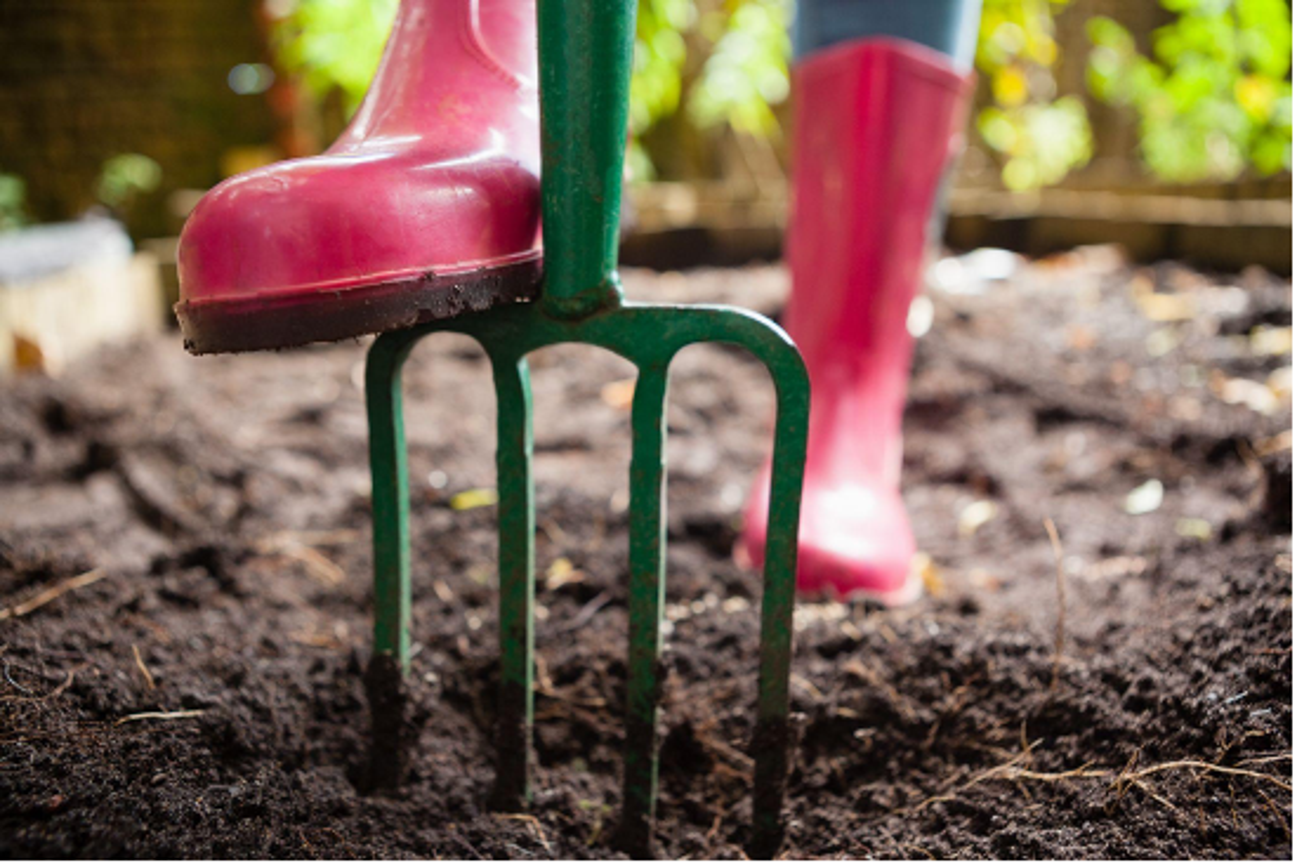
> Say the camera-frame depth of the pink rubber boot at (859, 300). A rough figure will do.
811 millimeters
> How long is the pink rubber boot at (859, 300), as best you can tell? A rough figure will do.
369 millimeters
